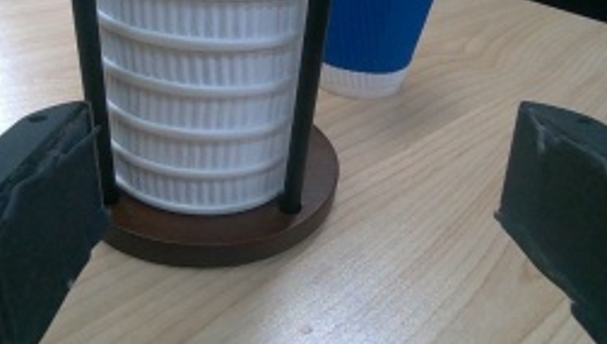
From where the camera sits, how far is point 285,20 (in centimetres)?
14.9

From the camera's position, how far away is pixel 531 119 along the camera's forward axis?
0.10 meters

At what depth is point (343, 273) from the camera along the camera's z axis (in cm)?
18.1

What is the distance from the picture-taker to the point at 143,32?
14.2cm

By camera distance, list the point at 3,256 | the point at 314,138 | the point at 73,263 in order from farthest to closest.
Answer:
the point at 314,138
the point at 73,263
the point at 3,256

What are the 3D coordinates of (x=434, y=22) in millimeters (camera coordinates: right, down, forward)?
(102, -117, 409)

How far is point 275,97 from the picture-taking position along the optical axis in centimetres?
16.3

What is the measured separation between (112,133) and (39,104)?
0.328ft

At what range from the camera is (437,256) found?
7.63 inches

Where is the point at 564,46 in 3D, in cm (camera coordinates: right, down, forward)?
(19.3, -9.4, 39.5)

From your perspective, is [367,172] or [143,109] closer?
[143,109]

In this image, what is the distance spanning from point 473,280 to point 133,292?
0.11 meters

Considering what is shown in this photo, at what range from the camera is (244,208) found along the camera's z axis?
0.18 meters

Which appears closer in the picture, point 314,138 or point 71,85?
point 314,138

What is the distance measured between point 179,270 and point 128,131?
1.92 inches

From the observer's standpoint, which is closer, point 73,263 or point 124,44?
point 73,263

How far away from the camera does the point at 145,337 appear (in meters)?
0.15

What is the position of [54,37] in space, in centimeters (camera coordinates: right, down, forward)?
(-15.5, -8.3, 30.9)

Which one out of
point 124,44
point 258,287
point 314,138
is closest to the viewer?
point 124,44

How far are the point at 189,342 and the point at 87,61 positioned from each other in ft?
0.28

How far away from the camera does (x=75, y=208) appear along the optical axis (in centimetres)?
9.0

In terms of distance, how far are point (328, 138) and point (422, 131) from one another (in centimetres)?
5.1
